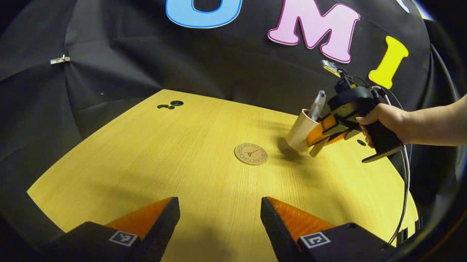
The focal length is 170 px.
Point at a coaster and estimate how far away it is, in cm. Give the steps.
Pixel: (249, 153)
Edge pixels: (234, 148), (266, 159)
Span in pixels = sqrt((266 - 234)**2 + (159 - 148)**2) = 34 px
True span ~ 9.1 cm
Distance = focal length * true span / span in pixels = 170 * 9.1 / 34 = 45.5 cm
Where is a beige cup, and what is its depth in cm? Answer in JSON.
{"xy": [304, 124], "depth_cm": 37.7}
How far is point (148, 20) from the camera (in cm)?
48.1
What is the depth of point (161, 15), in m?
0.47
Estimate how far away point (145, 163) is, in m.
0.33
